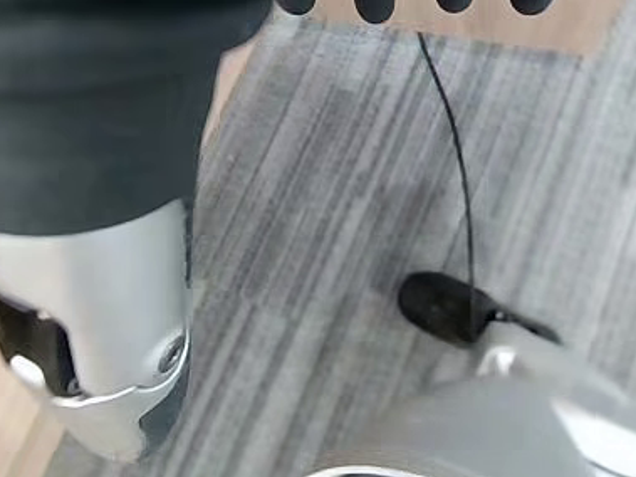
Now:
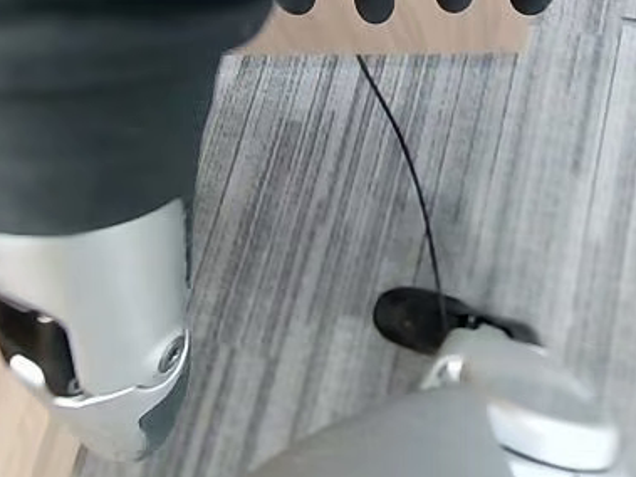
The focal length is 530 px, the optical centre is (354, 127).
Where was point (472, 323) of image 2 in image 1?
[501, 318]
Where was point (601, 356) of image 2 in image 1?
[622, 371]
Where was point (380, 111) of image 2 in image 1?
[434, 93]
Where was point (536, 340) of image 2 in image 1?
[560, 344]
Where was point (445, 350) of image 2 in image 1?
[489, 340]
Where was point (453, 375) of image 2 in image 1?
[503, 365]
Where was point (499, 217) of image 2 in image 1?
[539, 218]
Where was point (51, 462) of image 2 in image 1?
hidden
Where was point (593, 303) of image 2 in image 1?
[621, 316]
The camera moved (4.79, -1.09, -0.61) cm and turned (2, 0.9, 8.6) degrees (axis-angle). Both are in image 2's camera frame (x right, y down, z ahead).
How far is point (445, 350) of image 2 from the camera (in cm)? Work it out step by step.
Same point in image 1: (489, 340)
Lens distortion: small
Without the rotation = (489, 340) rotated by (-2, -0.9, -8.6) degrees = (514, 338)
Shift in x = 514 - 445 = 69 px
Pixels from centre = 514 - 354 = 160 px
Depth = (focal length * move right - pixels from centre * move ahead) / shift = (530 * 4.79 - 160 * (-0.61)) / 69 = (2538.7 - (-97.6)) / 69 = 2636.3 / 69 = 38.2 cm
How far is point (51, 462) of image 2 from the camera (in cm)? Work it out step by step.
Same point in image 1: hidden, so can't triangulate
Depth ~ 56.7 cm
